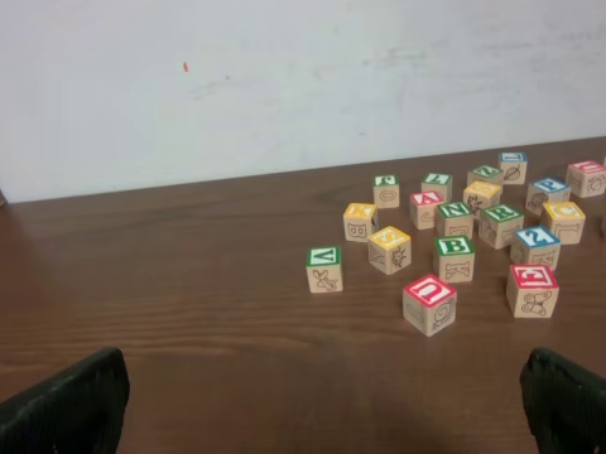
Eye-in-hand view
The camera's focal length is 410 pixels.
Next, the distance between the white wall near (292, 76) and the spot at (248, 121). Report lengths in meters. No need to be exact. Estimated: 0.09 meters.
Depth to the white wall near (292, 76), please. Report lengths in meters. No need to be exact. I'd say 0.56 meters.
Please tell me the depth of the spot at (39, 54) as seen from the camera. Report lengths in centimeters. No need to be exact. That's 56 centimeters.
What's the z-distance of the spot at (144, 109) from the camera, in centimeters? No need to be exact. That's 59 centimeters.
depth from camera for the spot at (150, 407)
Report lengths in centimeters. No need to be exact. Looks like 30 centimeters.
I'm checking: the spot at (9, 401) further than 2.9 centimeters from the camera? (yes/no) Yes
